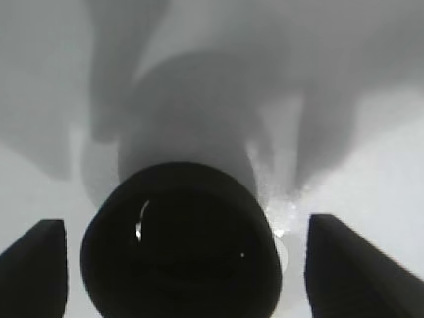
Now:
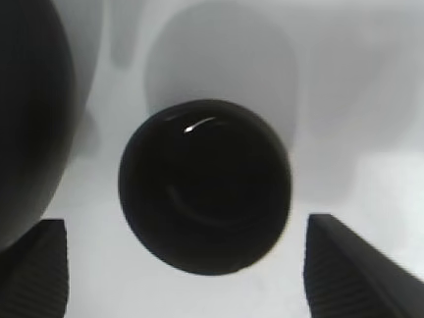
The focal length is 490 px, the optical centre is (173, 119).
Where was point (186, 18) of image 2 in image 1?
out of view
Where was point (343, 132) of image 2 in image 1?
[277, 4]
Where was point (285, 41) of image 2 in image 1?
out of view
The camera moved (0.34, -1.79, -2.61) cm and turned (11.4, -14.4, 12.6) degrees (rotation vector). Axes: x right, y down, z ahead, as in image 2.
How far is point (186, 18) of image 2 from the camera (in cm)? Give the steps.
In image 1: out of view, so can't triangulate
Estimated depth ≈ 16.0 cm
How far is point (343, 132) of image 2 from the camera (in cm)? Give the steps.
In image 1: (277, 4)
Lens distortion: small
With the camera's turn undone = (277, 4) rotated by (-11.4, 14.4, -12.6) degrees = (390, 63)
Disparity in y = 63 - 132 = -69 px
Pixels from centre = 63 - 119 = -56 px
Depth = (focal length * move down - pixels from centre * move ahead) / disparity = (490 * (-1.79) - (-56) * (-2.61)) / (-69) = (-877.1 - 146.16) / (-69) = -1023.26 / (-69) = 14.8 cm
